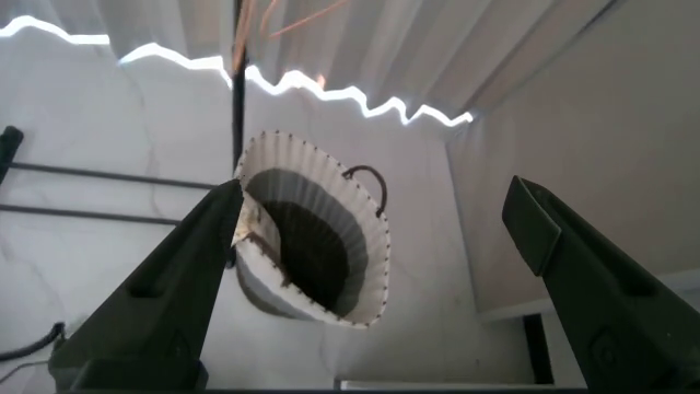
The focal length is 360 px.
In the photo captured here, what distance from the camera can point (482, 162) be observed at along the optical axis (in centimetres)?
142.1

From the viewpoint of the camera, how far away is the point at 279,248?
0.922 metres

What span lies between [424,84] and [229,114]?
0.812 m

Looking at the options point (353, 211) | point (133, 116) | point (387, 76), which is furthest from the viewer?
point (387, 76)

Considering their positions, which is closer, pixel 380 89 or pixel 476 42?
pixel 476 42

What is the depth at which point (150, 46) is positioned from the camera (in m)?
1.360

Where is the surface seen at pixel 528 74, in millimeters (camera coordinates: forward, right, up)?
(1309, 676, 458)

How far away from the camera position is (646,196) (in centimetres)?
89.5

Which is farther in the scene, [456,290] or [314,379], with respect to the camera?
[456,290]

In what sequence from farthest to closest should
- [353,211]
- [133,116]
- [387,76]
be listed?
1. [387,76]
2. [133,116]
3. [353,211]

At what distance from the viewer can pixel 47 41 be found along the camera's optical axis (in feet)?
4.164

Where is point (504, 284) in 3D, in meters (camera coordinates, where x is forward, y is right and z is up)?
(1.244, 0.555, -0.303)

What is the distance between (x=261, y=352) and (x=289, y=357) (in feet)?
0.280

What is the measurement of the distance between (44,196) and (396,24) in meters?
1.280

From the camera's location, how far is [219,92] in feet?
4.591

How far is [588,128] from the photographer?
1.058m

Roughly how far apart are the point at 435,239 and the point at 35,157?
1.414 metres

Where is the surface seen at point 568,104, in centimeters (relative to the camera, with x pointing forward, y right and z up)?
(113.0, 71.2, 30.1)

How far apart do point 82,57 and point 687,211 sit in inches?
75.30

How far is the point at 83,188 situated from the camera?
112.3cm

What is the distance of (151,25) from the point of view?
1289 mm

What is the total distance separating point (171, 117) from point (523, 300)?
1.401m

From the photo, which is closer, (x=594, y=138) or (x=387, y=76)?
(x=594, y=138)
